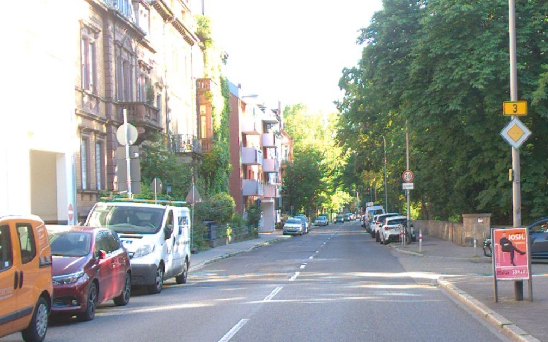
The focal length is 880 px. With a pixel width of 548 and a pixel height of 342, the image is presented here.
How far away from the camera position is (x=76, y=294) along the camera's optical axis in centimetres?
1410

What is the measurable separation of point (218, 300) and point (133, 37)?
85.8ft

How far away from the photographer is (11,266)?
1093cm

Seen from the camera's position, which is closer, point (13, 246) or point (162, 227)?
point (13, 246)

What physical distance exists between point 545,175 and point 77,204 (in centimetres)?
2434

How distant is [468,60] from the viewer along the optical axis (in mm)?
37185

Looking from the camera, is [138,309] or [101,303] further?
[138,309]

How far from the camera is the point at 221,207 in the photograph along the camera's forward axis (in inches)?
2037

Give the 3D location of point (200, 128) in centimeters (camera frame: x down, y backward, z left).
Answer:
(-262, -5836, 478)

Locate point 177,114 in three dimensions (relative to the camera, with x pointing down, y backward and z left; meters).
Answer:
(-3.08, -52.20, 5.56)

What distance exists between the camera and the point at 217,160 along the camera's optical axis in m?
57.8

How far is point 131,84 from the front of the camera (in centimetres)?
4066

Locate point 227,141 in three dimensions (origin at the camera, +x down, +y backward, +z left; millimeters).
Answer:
(-2199, -70512, 3621)

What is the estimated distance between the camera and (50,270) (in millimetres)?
12510

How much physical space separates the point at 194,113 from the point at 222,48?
10790mm

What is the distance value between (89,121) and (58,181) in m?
3.35

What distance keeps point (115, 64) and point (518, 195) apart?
18.8m

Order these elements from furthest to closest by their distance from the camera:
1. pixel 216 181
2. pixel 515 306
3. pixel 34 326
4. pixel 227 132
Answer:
pixel 227 132 > pixel 216 181 > pixel 515 306 > pixel 34 326

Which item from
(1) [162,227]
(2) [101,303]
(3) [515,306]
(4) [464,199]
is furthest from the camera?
(4) [464,199]

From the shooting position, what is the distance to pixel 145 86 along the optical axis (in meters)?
44.9

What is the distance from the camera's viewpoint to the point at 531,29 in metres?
36.6

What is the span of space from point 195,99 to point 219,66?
9.74 meters

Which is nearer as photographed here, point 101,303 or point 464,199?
point 101,303
